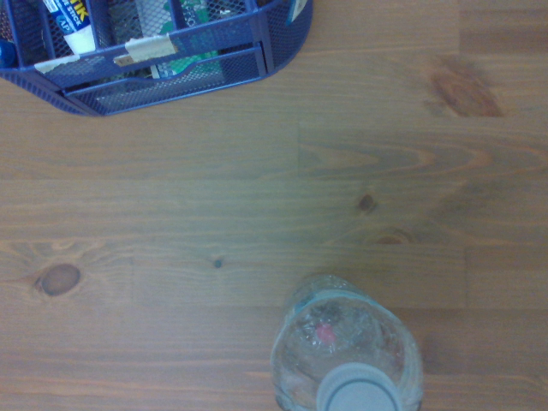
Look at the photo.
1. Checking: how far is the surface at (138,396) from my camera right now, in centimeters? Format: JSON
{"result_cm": 40.4}
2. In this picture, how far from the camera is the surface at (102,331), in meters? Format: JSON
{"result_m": 0.408}
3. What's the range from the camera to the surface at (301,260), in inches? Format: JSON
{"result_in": 15.9}
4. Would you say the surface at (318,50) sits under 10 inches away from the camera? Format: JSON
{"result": false}
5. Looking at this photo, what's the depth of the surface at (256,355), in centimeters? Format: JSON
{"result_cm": 40.2}
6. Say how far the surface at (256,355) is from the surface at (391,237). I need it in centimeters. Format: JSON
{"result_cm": 13.8}
